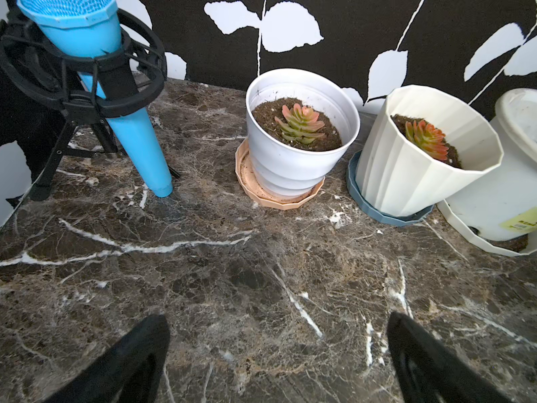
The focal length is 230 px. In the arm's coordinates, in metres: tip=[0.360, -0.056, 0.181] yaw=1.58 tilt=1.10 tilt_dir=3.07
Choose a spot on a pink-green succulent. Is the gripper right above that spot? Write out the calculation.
Pink-green succulent: at (303, 123)
Spot straight below the gripper: (253, 349)
Gap right in the picture ≈ 0.042 m
Gap up in the picture ≈ 0.204 m
Picture right, in the arm's axes = (cos(yaw), sin(yaw)) = (cos(1.58), sin(1.58)) = (-0.009, 1.000)
Picture up, in the arm's axes = (-sin(yaw), cos(yaw)) = (-1.000, -0.009)
Move = gap right × picture right + gap up × picture up = 0.042 × (-0.009, 1.000) + 0.204 × (-1.000, -0.009) = (-0.204, 0.040) m
New position = tip + move = (0.360, -0.056) + (-0.204, 0.040) = (0.156, -0.016) m
Length of the move = √((-0.204)² + 0.040²) = 0.208 m
Lined up (within 0.02 m)? 0.208 ≥ 0.02, so no
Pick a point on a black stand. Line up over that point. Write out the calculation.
Black stand: at (42, 70)
Spot straight below the gripper: (253, 349)
Gap right in the picture ≈ -0.154 m
Gap up in the picture ≈ 0.132 m
Picture right, in the arm's axes = (cos(yaw), sin(yaw)) = (cos(1.58), sin(1.58)) = (-0.009, 1.000)
Picture up, in the arm's axes = (-sin(yaw), cos(yaw)) = (-1.000, -0.009)
Move = gap right × picture right + gap up × picture up = -0.154 × (-0.009, 1.000) + 0.132 × (-1.000, -0.009) = (-0.131, -0.155) m
New position = tip + move = (0.360, -0.056) + (-0.131, -0.155) = (0.229, -0.211) m
Length of the move = √((-0.131)² + (-0.155)²) = 0.203 m
Lined up before moving (within 0.02 m)? 0.203 ≥ 0.02, so no
